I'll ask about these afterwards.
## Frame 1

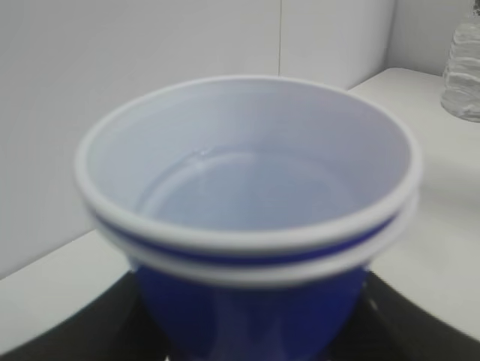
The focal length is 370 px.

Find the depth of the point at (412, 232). Roughly 38.0 cm.
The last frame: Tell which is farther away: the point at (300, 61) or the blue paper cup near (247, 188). The point at (300, 61).
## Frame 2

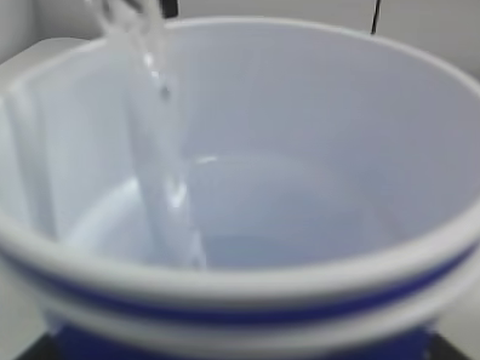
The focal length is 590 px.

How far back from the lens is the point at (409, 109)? Roughly 10.6 cm.
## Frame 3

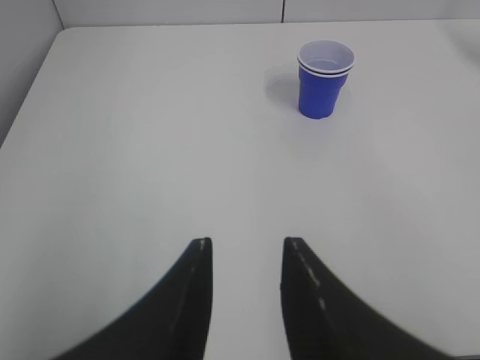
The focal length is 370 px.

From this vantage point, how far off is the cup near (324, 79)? Roughly 46.4 cm.
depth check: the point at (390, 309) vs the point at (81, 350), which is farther The point at (390, 309).
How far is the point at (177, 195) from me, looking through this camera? Roughly 43.6 cm.
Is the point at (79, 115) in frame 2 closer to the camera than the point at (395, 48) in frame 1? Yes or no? Yes.
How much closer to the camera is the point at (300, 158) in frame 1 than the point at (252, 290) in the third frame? 24.6 cm.
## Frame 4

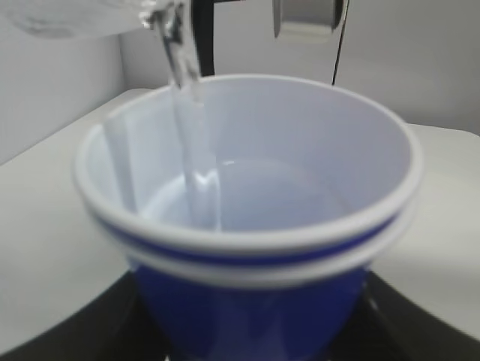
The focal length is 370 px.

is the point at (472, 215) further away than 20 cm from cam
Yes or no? Yes.
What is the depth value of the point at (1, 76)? Roughly 43.1 cm.
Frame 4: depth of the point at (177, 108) Roughly 10.9 cm.
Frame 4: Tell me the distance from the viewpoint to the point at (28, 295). Roughly 28.4 cm.
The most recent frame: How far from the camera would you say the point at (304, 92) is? Roughly 11.3 cm.
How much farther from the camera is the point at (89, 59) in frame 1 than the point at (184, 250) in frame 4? 25.7 cm.
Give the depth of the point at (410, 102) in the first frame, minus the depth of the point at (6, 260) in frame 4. 33.1 cm.
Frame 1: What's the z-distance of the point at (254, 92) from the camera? Roughly 11.5 cm.
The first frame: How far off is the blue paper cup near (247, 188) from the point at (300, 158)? Roughly 2.0 cm.
